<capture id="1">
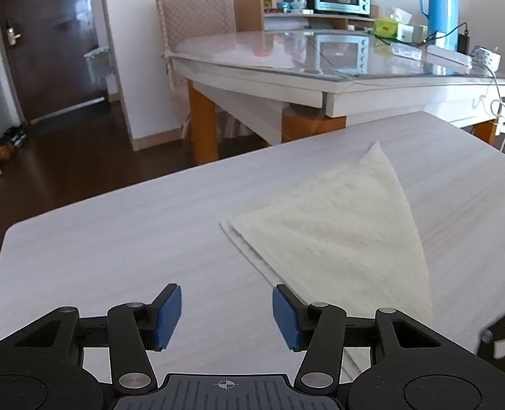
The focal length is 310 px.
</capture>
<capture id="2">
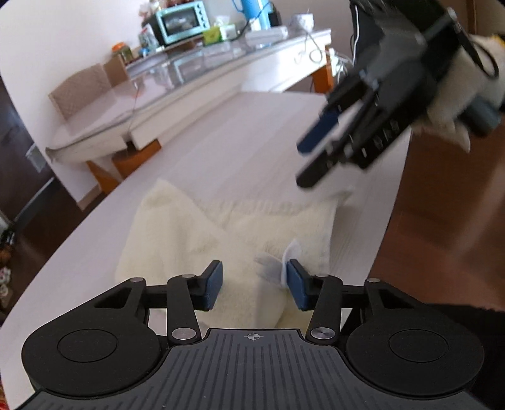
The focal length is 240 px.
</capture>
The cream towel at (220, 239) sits 22.3 centimeters from the camera.
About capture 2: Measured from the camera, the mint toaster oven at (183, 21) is 134.3 centimeters away.
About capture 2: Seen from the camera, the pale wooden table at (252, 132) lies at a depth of 37.1 centimeters.
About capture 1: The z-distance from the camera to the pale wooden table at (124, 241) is 29.5 centimeters.
